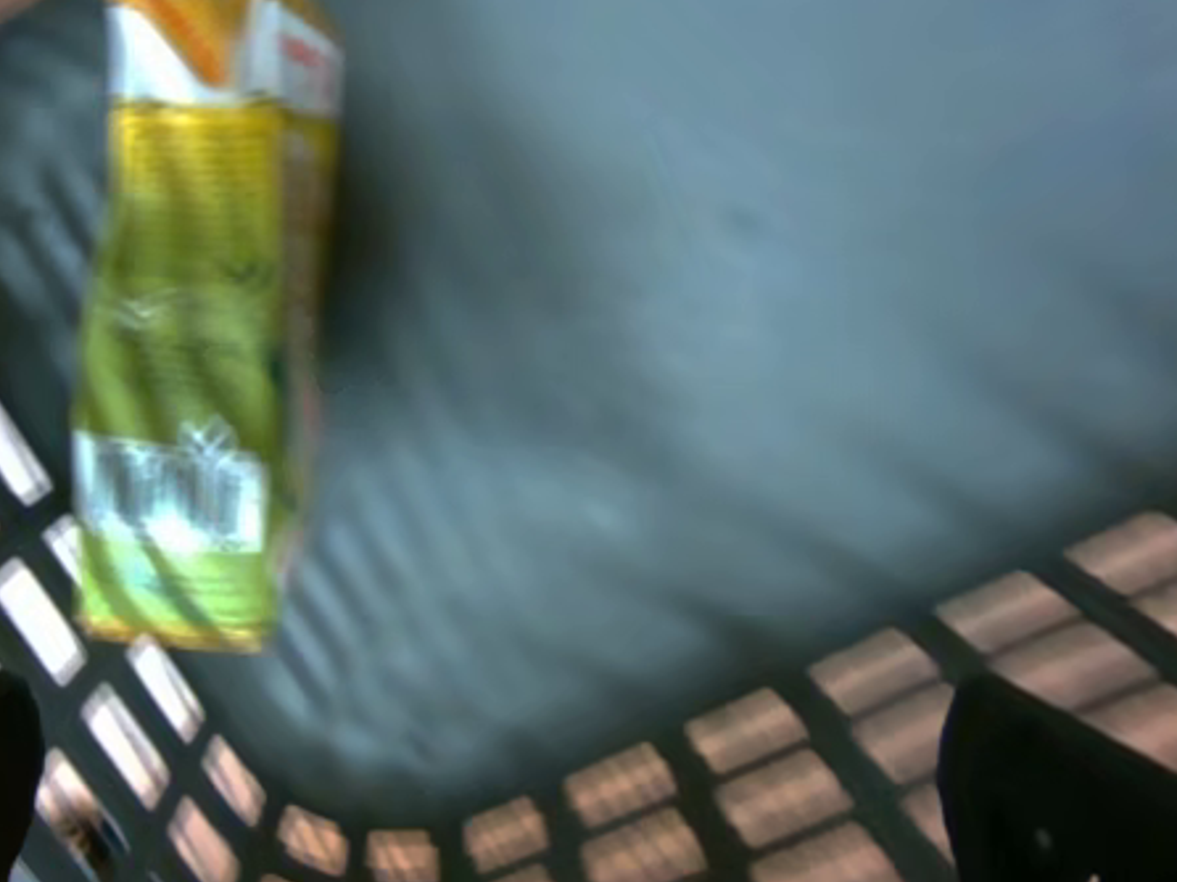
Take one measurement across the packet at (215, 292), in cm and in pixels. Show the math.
Actual size ≈ 4.4 cm
Edge pixels: (90, 283), (314, 300)
Apparent size = sqrt((314 - 90)^2 + (300 - 283)^2) = 225 px
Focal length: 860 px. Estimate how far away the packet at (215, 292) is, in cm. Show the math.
Depth = focal length * actual size / apparent size = 860 * 4.4 / 225 = 16.8 cm
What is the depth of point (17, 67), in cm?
19.3
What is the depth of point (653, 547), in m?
0.236
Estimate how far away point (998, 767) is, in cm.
7.8
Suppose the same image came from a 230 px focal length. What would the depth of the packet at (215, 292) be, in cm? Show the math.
Depth = focal length * actual size / apparent size = 230 * 4.4 / 225 = 4.5 cm
